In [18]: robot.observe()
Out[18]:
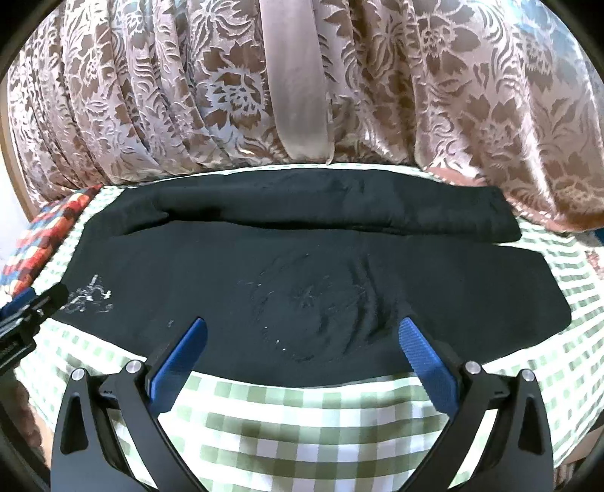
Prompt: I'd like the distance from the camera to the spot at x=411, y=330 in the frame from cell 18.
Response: 9.2 centimeters.

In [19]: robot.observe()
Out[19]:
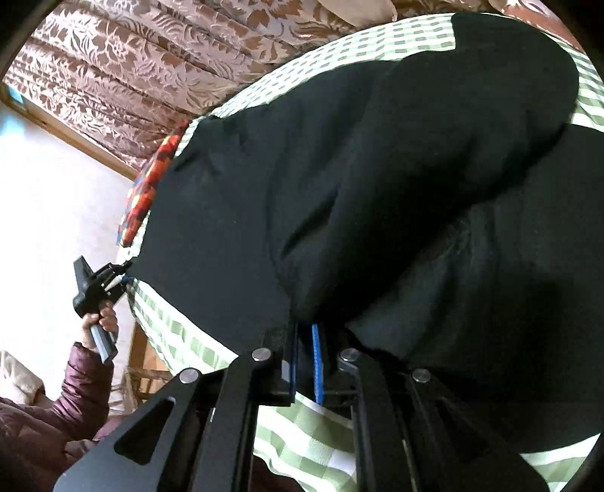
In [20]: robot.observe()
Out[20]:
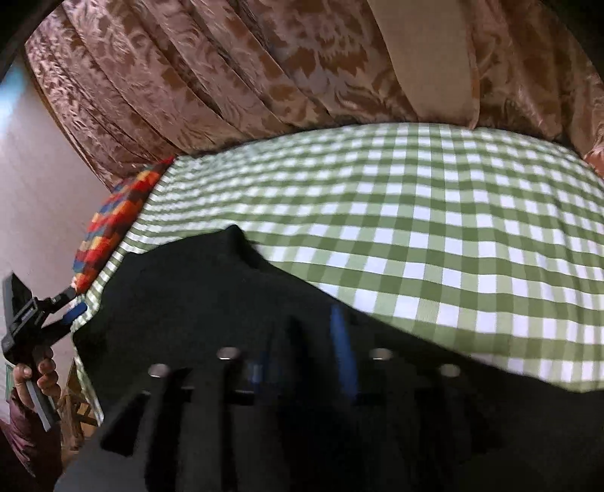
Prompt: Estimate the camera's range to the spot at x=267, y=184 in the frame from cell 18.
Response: About 27.5 centimeters.

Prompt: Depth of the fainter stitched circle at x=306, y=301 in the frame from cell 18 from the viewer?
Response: It's roughly 20.6 centimeters from the lens.

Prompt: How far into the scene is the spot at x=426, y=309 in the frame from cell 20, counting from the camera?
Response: It's about 12.2 centimeters away.

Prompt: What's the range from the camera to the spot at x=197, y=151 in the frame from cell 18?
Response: Approximately 42.5 centimeters.

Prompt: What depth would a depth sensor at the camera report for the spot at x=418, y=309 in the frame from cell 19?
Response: Close to 8.7 centimeters.

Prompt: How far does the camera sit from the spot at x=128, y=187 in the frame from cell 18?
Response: About 48.5 centimeters from the camera.

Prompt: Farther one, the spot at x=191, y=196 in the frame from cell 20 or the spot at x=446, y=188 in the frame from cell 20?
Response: The spot at x=191, y=196 in the frame from cell 20 is more distant.

